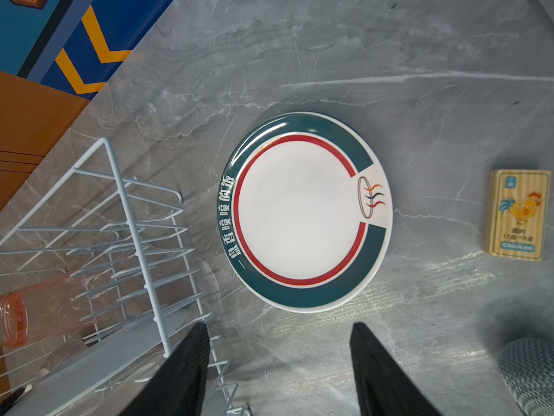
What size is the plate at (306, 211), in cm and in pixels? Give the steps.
Actual span ≈ 17.7 cm
Edge pixels: (217, 212), (392, 212)
Span in the image = 392 - 217 = 175 px
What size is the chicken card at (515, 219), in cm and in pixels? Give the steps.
Actual span ≈ 5.9 cm
Edge pixels: (512, 257), (521, 170)
Span in the image = sqrt((521 - 512)^2 + (257 - 170)^2) = 87 px
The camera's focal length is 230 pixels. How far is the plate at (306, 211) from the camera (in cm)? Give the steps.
Depth = focal length * actual span / span in the image = 230 * 17.7 / 175 = 23.3 cm
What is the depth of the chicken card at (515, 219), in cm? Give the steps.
Depth = focal length * actual span / span in the image = 230 * 5.9 / 87 = 15.6 cm
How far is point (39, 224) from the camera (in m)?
0.495
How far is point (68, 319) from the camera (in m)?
0.318
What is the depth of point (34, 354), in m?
0.517
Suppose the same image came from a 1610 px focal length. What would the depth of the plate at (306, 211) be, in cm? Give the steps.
Depth = focal length * actual span / span in the image = 1610 * 17.7 / 175 = 162.8 cm
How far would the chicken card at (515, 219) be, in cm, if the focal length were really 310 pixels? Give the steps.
Depth = focal length * actual span / span in the image = 310 * 5.9 / 87 = 21.0 cm
